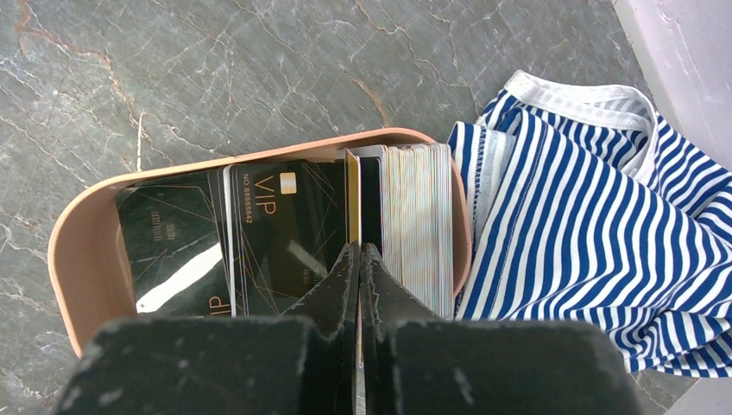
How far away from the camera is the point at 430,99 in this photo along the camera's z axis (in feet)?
0.752

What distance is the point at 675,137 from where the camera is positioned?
0.859 feet

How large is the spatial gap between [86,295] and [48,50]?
4.76 inches

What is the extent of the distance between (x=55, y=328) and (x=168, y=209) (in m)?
0.090

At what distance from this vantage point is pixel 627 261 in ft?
0.701

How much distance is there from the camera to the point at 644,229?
22.6 cm

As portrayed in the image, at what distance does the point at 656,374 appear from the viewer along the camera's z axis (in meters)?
0.298

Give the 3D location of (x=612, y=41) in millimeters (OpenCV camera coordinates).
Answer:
(172, -116, 256)

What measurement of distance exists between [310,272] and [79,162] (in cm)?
13.0

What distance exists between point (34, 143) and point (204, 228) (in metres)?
0.093

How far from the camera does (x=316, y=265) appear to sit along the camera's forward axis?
0.662 feet

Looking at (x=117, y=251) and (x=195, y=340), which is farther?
(x=117, y=251)

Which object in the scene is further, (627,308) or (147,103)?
(627,308)

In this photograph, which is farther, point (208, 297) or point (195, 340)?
point (208, 297)

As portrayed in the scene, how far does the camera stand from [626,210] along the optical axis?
22.4 cm

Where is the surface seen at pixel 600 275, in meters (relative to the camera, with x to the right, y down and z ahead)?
(0.134, 0.038, 0.211)

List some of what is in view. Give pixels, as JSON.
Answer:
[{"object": "gold-edged credit card", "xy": [353, 199]}]

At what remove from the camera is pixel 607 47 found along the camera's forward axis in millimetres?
256
